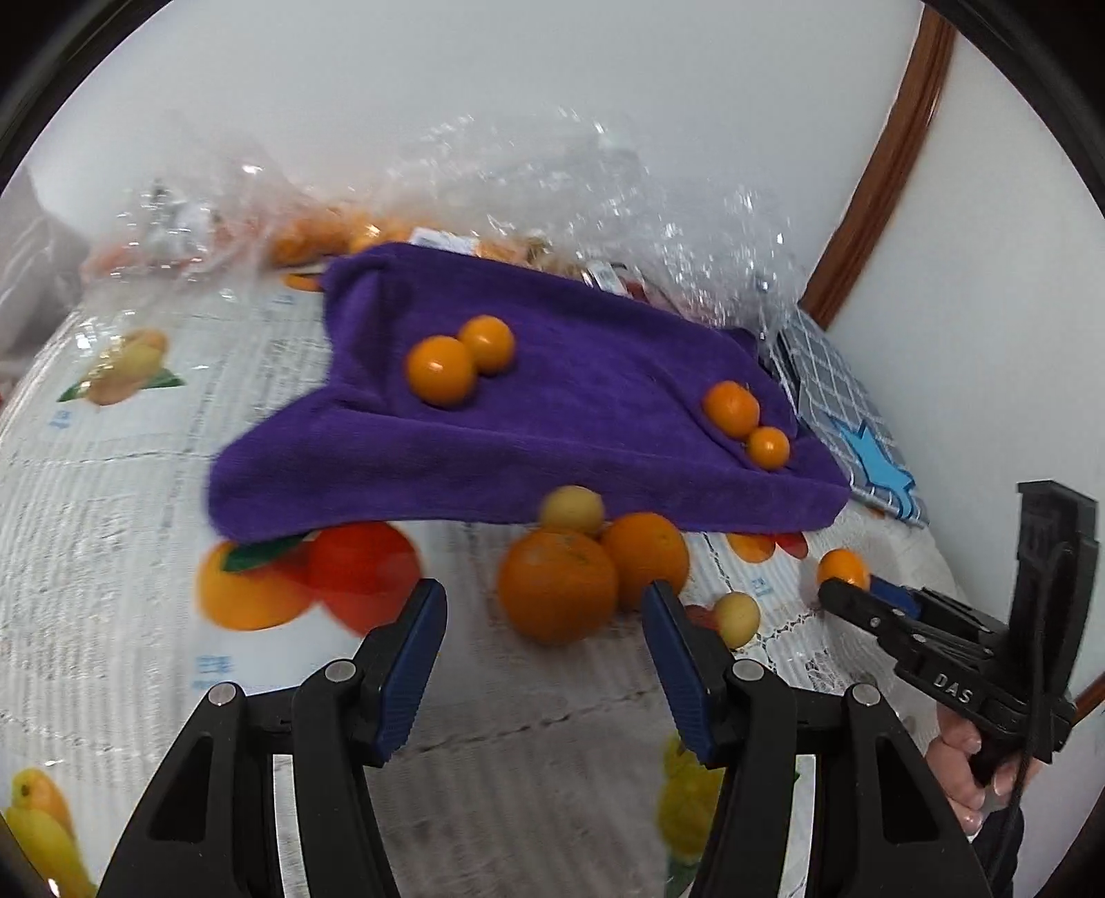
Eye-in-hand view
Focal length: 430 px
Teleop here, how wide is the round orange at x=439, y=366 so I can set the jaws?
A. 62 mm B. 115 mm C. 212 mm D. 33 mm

D

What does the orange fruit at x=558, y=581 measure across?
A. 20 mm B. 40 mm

B

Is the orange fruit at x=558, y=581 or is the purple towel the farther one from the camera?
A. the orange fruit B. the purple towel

B

